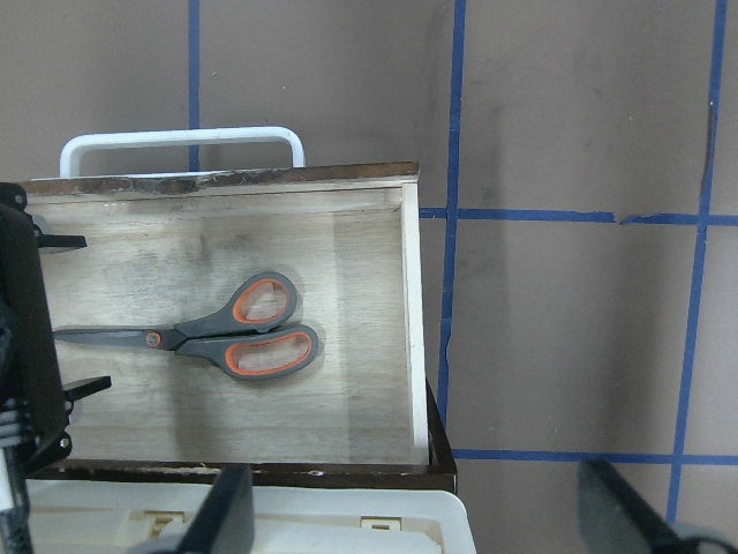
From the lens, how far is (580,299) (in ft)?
1.691

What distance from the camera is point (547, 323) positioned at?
51.8 cm

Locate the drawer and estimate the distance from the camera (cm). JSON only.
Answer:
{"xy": [409, 323], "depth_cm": 35.5}

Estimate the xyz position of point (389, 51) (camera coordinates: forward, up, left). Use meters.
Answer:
(0.492, 0.207, -0.016)

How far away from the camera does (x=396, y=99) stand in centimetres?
49.6

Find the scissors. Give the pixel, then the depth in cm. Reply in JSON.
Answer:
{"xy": [220, 342], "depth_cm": 39.5}

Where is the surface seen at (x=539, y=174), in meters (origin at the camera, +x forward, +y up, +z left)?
(0.503, 0.096, -0.157)

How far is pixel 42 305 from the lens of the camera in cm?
25.6

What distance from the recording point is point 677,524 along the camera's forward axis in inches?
21.17

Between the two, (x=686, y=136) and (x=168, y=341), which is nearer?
(x=168, y=341)

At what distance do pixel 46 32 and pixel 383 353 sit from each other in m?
0.429

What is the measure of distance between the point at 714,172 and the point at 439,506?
413 millimetres

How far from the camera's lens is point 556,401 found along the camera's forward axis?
527 mm

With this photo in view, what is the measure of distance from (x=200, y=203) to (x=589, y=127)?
1.169 feet

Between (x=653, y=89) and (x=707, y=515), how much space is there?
1.391 ft

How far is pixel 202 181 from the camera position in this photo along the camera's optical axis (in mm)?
337

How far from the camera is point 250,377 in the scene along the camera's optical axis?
39.8 centimetres

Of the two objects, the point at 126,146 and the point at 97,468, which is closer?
the point at 97,468

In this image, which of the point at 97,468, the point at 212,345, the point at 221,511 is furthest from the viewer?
the point at 212,345
